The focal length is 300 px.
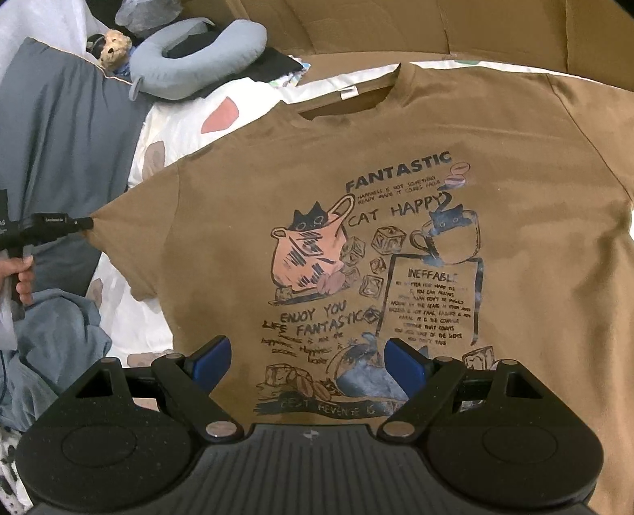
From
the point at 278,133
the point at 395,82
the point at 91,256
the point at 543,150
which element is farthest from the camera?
the point at 91,256

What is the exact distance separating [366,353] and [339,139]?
0.249m

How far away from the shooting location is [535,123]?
24.8 cm

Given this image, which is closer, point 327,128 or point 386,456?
point 386,456

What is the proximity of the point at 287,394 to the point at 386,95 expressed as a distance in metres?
0.368

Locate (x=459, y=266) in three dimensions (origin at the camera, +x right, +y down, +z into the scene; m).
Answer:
(0.118, 0.007, 0.231)

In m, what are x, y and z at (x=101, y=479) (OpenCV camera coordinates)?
(-0.037, 0.038, 0.031)

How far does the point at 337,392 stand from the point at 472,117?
316 millimetres

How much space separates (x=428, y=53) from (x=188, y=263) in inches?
20.31

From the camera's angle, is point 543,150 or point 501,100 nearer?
point 543,150

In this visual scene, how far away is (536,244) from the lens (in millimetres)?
205

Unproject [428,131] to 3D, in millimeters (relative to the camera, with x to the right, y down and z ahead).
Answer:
(122, -140, 299)

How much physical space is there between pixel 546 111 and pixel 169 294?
0.511 metres

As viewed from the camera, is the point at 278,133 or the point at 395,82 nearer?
the point at 395,82

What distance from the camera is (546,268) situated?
0.195 meters

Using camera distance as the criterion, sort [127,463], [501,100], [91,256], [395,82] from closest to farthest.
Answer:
[127,463], [501,100], [395,82], [91,256]

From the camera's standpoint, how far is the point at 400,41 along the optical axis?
0.429 metres

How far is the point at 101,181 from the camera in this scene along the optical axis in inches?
19.10

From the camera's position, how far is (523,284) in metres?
0.199

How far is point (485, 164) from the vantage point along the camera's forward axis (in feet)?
0.836

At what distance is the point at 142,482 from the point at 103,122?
2.137 ft

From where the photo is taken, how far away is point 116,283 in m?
0.443

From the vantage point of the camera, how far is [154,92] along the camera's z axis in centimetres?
46.0
